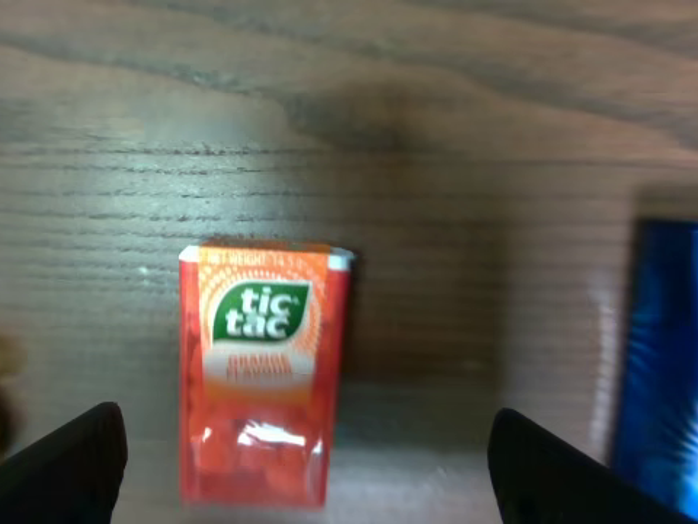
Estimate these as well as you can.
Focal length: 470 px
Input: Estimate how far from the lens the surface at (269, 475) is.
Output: approx. 110 millimetres
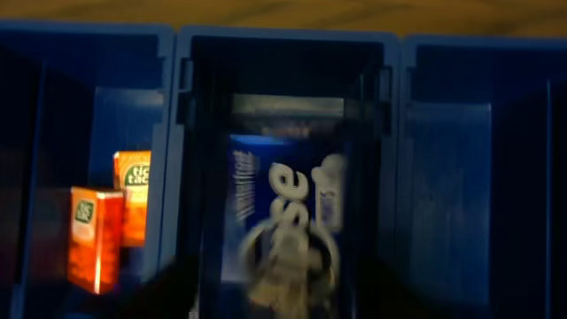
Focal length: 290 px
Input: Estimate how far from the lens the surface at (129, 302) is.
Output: approx. 61 millimetres
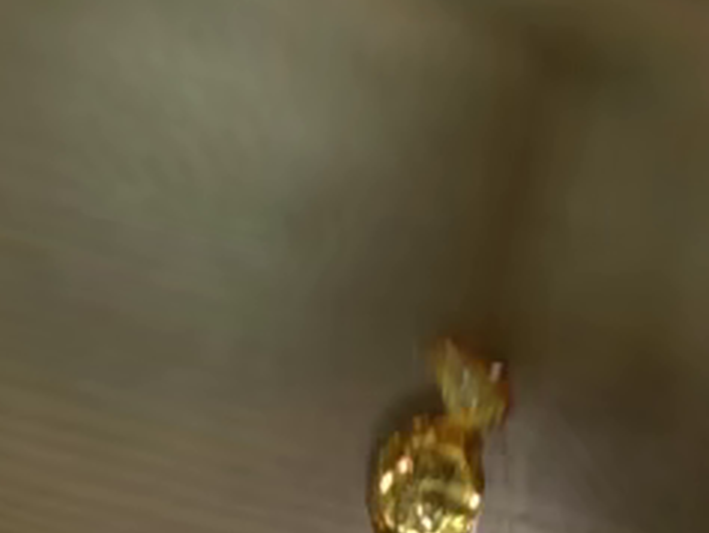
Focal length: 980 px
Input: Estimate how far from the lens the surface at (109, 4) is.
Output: approx. 189 millimetres
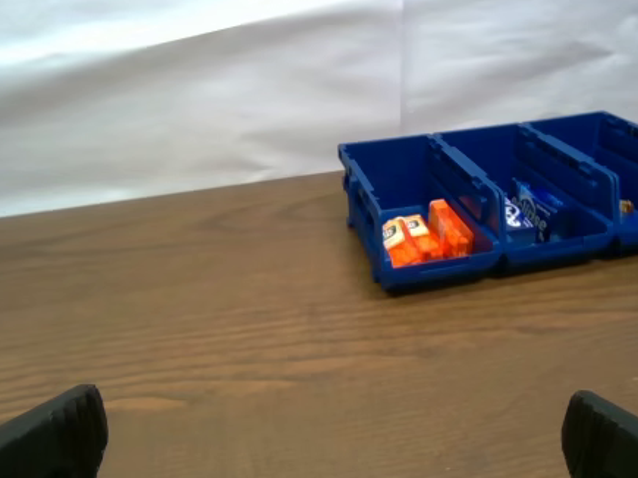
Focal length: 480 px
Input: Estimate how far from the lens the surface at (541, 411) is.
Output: approx. 289 millimetres
